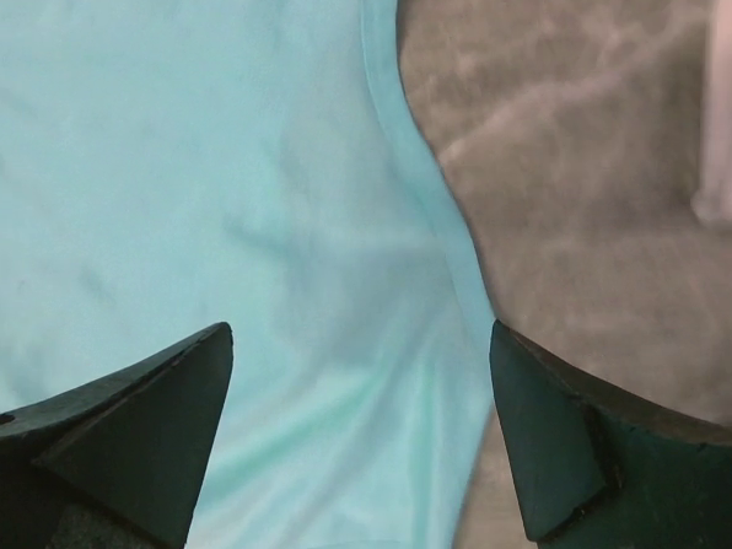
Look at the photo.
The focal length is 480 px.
<question>whats closer to the camera the point at [655, 515] or the point at [326, 37]
Use a full sentence.</question>
<answer>Comparing the point at [655, 515] with the point at [326, 37], the nearer to the camera is the point at [655, 515].</answer>
<question>what depth is the point at [684, 398] at
Use a full sentence.</question>
<answer>The camera sees the point at [684, 398] at a depth of 23.6cm.</answer>
<question>Now determine: the point at [635, 296] or the point at [43, 501], which is farther from the camera? Use a full sentence.</question>
<answer>Measured from the camera, the farther of the point at [635, 296] and the point at [43, 501] is the point at [635, 296].</answer>
<question>What distance is there between the point at [326, 37] and the point at [655, 515]? Use a full sentence.</question>
<answer>The real-world distance between the point at [326, 37] and the point at [655, 515] is approximately 20.3cm.</answer>
<question>Guess how far the point at [507, 238] is from the lens. Use a full sentence.</question>
<answer>The camera sees the point at [507, 238] at a depth of 22.2cm.</answer>
<question>Tell me how far into the scene the point at [1, 270] sits, measured from the camera. Use a full sentence.</question>
<answer>The distance from the camera to the point at [1, 270] is 25.5cm.</answer>
